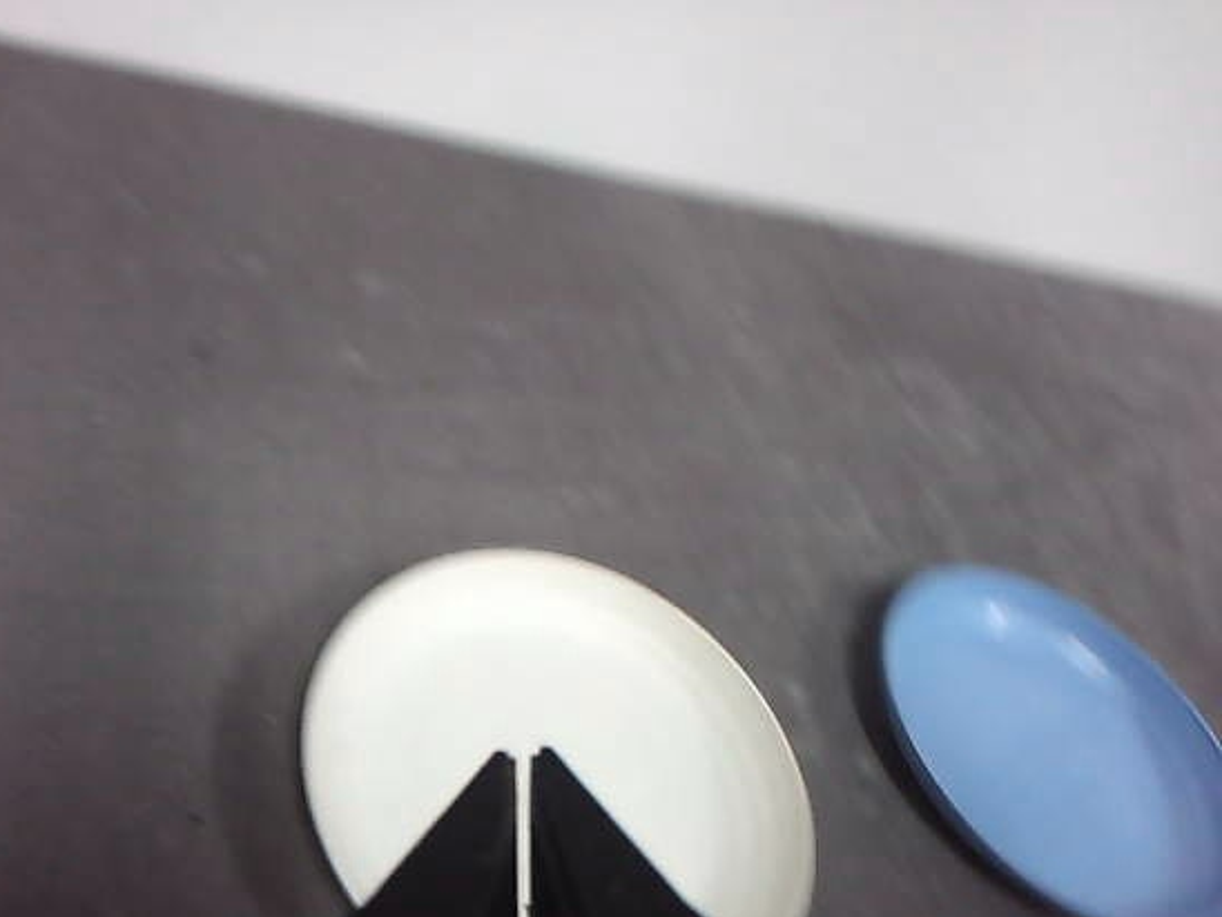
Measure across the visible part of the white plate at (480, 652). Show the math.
True size ≈ 20.4 cm
Edges: (305, 703), (801, 784)
Size in pixels = √((801 − 305)² + (784 − 703)²) = 503 px
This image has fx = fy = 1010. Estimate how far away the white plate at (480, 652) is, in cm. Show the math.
Depth = focal length × true size ÷ size in pixels = 1010 × 20.4 ÷ 503 = 41.0 cm
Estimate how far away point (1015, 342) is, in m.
0.818
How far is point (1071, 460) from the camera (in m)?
0.719
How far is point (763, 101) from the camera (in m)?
0.754
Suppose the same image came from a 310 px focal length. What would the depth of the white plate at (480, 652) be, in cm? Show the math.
Depth = focal length × true size ÷ size in pixels = 310 × 20.4 ÷ 503 = 12.6 cm
